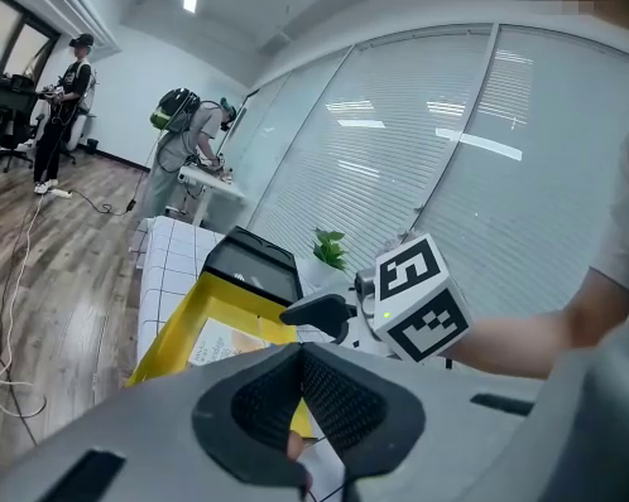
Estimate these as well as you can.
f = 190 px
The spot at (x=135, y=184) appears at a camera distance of 213 cm.
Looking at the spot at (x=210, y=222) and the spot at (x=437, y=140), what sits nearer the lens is the spot at (x=437, y=140).
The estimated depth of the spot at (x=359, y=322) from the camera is 17 cm.
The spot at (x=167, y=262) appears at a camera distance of 33 cm.
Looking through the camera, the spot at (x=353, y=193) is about 86 cm away.
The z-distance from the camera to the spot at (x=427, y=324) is 12 cm.
